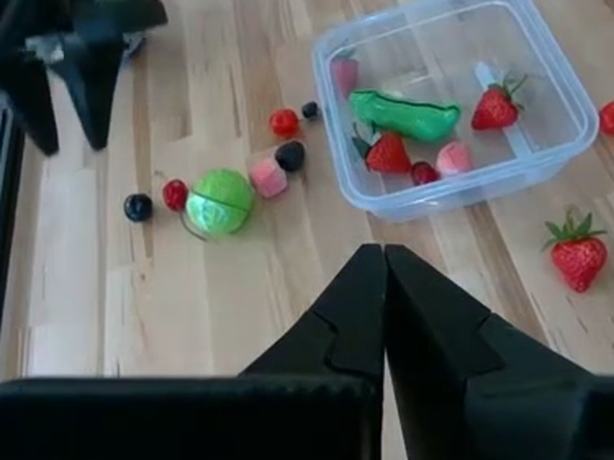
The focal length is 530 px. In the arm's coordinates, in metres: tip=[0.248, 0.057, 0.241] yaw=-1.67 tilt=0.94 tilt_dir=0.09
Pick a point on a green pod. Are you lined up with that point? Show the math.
Green pod: at (421, 120)
Spot straight below the gripper: (467, 430)
Error right in the picture ≈ -0.008 m
Error up in the picture ≈ 0.215 m
Picture right, in the arm's axes = (cos(yaw), sin(yaw)) = (cos(-1.67), sin(-1.67)) = (-0.099, -0.995)
Picture up, in the arm's axes = (-sin(yaw), cos(yaw)) = (0.995, -0.099)
Move = error right × picture right + error up × picture up = -0.008 × (-0.099, -0.995) + 0.215 × (0.995, -0.099) = (0.215, -0.013) m
New position = tip + move = (0.248, 0.057) + (0.215, -0.013) = (0.463, 0.044) m
Length of the move = √(0.215² + (-0.013)²) = 0.215 m
Lined up (within 0.02 m)? 0.215 ≥ 0.02, so no
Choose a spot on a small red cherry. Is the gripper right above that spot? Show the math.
Small red cherry: at (282, 118)
Spot straight below the gripper: (467, 430)
Error right in the picture ≈ -0.126 m
Error up in the picture ≈ 0.247 m
Picture right, in the arm's axes = (cos(yaw), sin(yaw)) = (cos(-1.67), sin(-1.67)) = (-0.099, -0.995)
Picture up, in the arm's axes = (-sin(yaw), cos(yaw)) = (0.995, -0.099)
Move = error right × picture right + error up × picture up = -0.126 × (-0.099, -0.995) + 0.247 × (0.995, -0.099) = (0.258, 0.101) m
New position = tip + move = (0.248, 0.057) + (0.258, 0.101) = (0.506, 0.158) m
Length of the move = √(0.258² + 0.101²) = 0.277 m
Lined up (within 0.02 m)? 0.277 ≥ 0.02, so no
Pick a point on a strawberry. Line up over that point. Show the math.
Strawberry: at (577, 248)
Spot straight below the gripper: (467, 430)
Error right in the picture ≈ 0.080 m
Error up in the picture ≈ 0.098 m
Picture right, in the arm's axes = (cos(yaw), sin(yaw)) = (cos(-1.67), sin(-1.67)) = (-0.099, -0.995)
Picture up, in the arm's axes = (-sin(yaw), cos(yaw)) = (0.995, -0.099)
Move = error right × picture right + error up × picture up = 0.080 × (-0.099, -0.995) + 0.098 × (0.995, -0.099) = (0.090, -0.089) m
New position = tip + move = (0.248, 0.057) + (0.090, -0.089) = (0.338, -0.032) m
Length of the move = √(0.090² + (-0.089)²) = 0.127 m
Lined up before the move (within 0.02 m)? 0.127 ≥ 0.02, so no
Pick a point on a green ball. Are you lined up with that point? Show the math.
Green ball: at (220, 200)
Spot straight below the gripper: (467, 430)
Error right in the picture ≈ -0.165 m
Error up in the picture ≈ 0.160 m
Picture right, in the arm's axes = (cos(yaw), sin(yaw)) = (cos(-1.67), sin(-1.67)) = (-0.099, -0.995)
Picture up, in the arm's axes = (-sin(yaw), cos(yaw)) = (0.995, -0.099)
Move = error right × picture right + error up × picture up = -0.165 × (-0.099, -0.995) + 0.160 × (0.995, -0.099) = (0.176, 0.148) m
New position = tip + move = (0.248, 0.057) + (0.176, 0.148) = (0.424, 0.205) m
Length of the move = √(0.176² + 0.148²) = 0.230 m
Lined up (within 0.02 m)? 0.230 ≥ 0.02, so no
